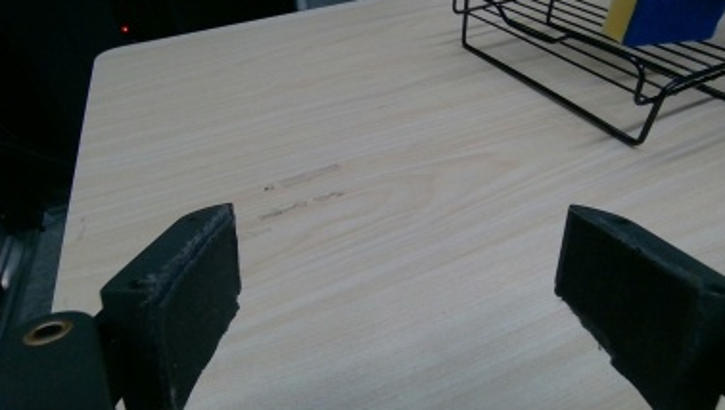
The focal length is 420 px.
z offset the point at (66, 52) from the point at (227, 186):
0.81 m
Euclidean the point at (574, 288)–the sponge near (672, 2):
0.30 m
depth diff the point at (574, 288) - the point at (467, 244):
-0.13 m
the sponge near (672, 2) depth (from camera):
0.29 m
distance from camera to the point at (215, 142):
0.31 m
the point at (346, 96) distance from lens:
0.34 m
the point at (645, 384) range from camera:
0.08 m
